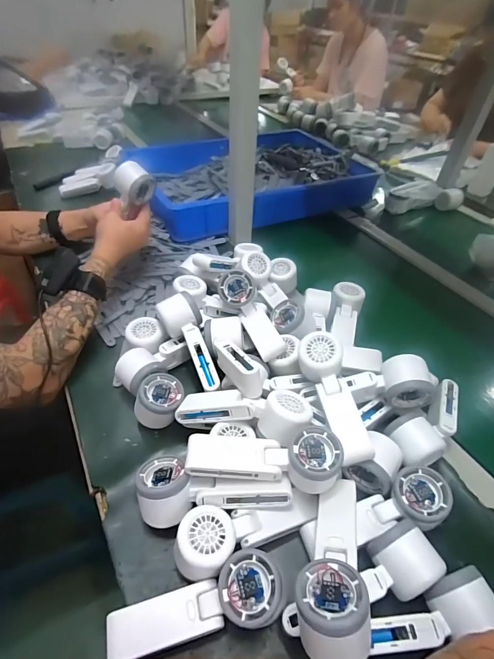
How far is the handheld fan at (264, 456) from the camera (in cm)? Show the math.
Edges: (188, 438), (343, 462)
Actual size ≈ 17.3 cm
Size in pixels = √((343 - 188)² + (462 - 438)²) = 157 px
Focal length ≈ 350 px
Distance from the camera = focal length · actual size / size in pixels = 350 · 17.3 / 157 = 38.6 cm
